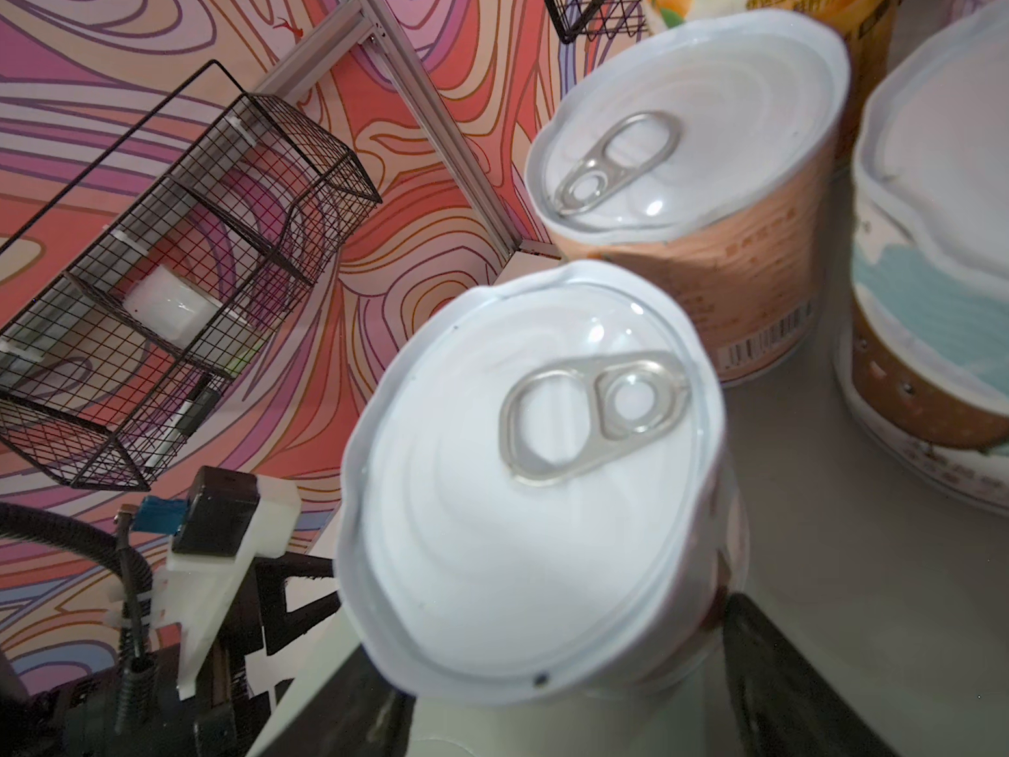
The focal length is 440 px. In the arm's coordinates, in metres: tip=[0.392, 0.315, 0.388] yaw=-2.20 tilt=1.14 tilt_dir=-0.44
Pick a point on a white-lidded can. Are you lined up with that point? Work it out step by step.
White-lidded can: pixel (466, 496)
Going straight down, the gripper lands at: (558, 619)
Error right in the image ≈ -0.002 m
Error up in the image ≈ 0.012 m
Image right, in the arm's axes = (cos(yaw), sin(yaw)) = (cos(-2.20), sin(-2.20)) = (-0.589, -0.808)
Image up, in the arm's axes = (-sin(yaw), cos(yaw)) = (0.808, -0.589)
Move = error right × image right + error up × image up = -0.002 × (-0.589, -0.808) + 0.012 × (0.808, -0.589) = (0.011, -0.005) m
Goal = tip + move = (0.392, 0.315) + (0.011, -0.005) = (0.403, 0.310) m
Distance to move = √(0.011² + (-0.005)²) = 0.012 m
Lined up (within 0.02 m)? 0.012 < 0.02, so yes
